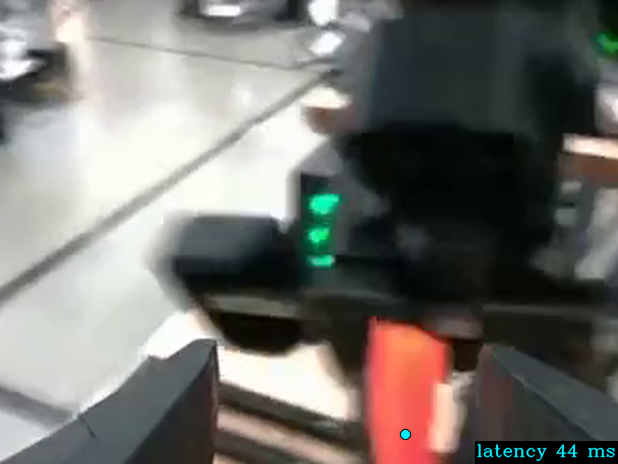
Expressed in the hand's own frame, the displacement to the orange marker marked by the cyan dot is 0.6 inches right, 1.4 inches down and 1.3 inches forward.
